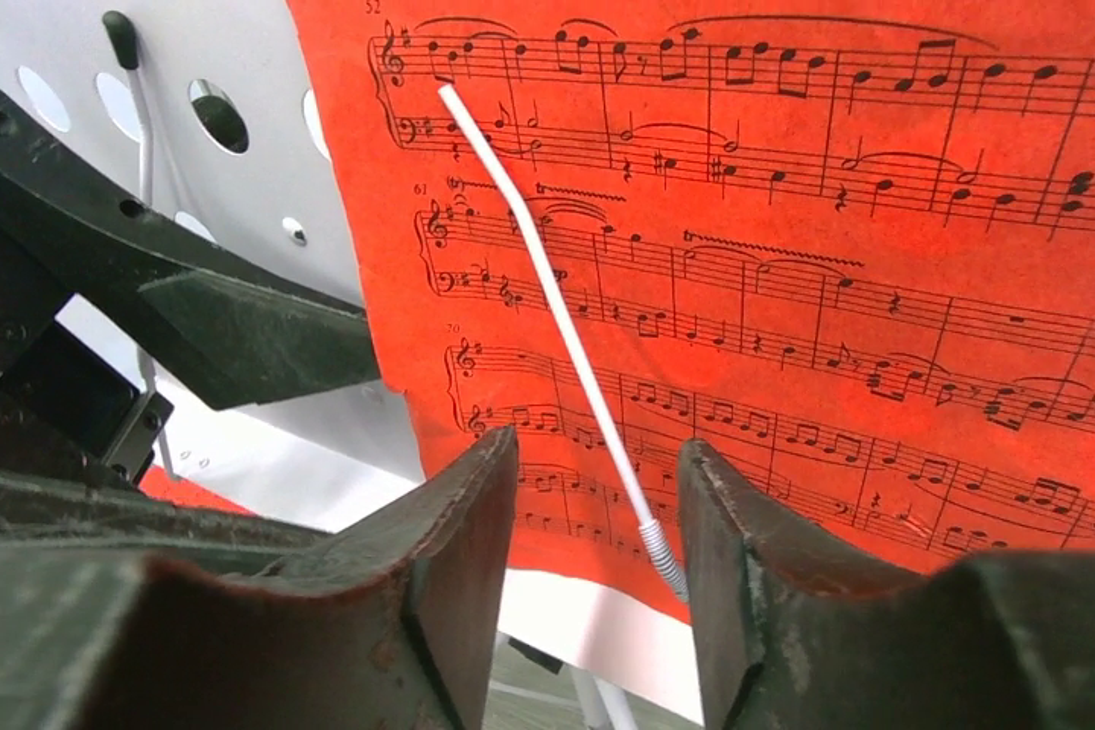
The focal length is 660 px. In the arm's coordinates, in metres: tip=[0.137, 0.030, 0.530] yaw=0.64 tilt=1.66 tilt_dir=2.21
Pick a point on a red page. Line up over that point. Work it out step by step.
Red page: at (890, 209)
Where the gripper would land: (616, 609)
Offset right in the image: about 0.054 m
Offset up in the image: about 0.000 m
Image right, in the arm's axes = (cos(yaw), sin(yaw)) = (cos(0.64), sin(0.64)) = (0.802, 0.597)
Image up, in the arm's axes = (-sin(yaw), cos(yaw)) = (-0.597, 0.802)
Move = offset right * image right + offset up * image up = 0.054 * (0.802, 0.597) + 0.000 * (-0.597, 0.802) = (0.043, 0.032) m
Goal = tip + move = (0.137, 0.030) + (0.043, 0.032) = (0.180, 0.062) m
Length of the move = sqrt(0.043^2 + 0.032^2) = 0.054 m
Lined up to begin with (within 0.02 m)? 0.054 >= 0.02, so no
